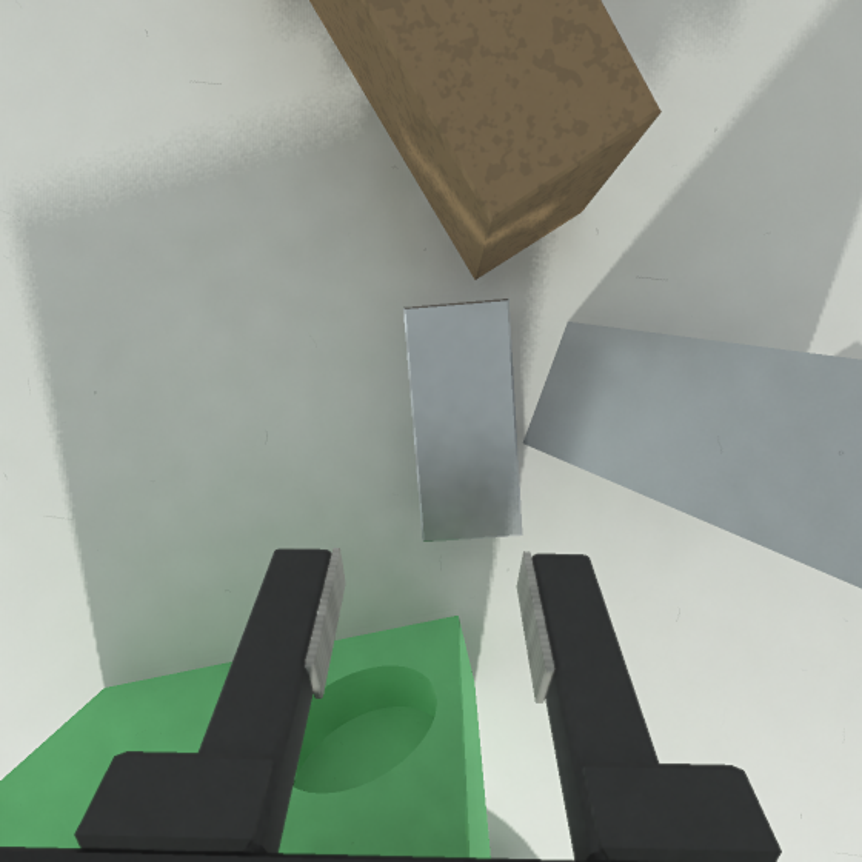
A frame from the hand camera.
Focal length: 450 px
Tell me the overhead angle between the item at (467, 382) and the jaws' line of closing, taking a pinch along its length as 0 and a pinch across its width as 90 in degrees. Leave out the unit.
85
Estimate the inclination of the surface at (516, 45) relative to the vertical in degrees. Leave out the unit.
90
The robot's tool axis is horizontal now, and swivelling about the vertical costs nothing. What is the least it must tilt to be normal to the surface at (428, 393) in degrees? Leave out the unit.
90
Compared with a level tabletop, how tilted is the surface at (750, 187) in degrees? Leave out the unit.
0
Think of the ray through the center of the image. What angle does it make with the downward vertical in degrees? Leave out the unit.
7
